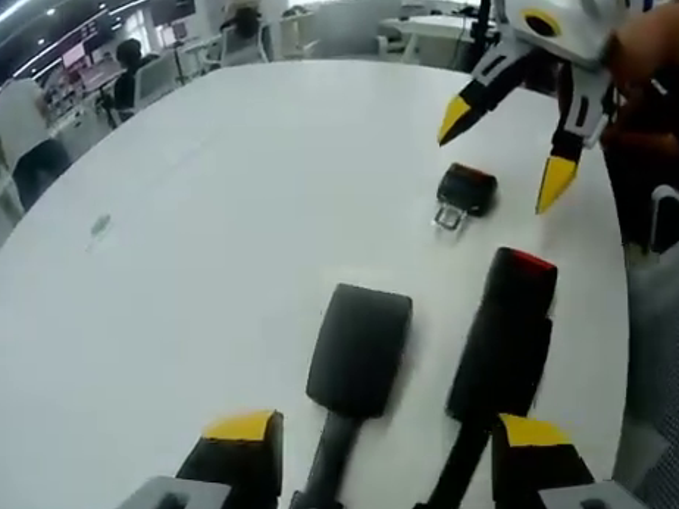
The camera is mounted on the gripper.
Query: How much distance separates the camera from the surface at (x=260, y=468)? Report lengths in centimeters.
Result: The range from the camera to the surface at (x=260, y=468) is 6.7 cm.
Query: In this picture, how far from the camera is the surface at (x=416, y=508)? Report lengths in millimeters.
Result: The surface at (x=416, y=508) is at a depth of 121 mm.
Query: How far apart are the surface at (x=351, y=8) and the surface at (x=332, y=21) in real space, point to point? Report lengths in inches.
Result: distance from the surface at (x=351, y=8) to the surface at (x=332, y=21) is roughly 8.4 in
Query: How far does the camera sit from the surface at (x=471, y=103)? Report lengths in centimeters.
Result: Seen from the camera, the surface at (x=471, y=103) lies at a depth of 22.1 cm.
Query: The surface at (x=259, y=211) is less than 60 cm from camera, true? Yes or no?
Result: Yes.
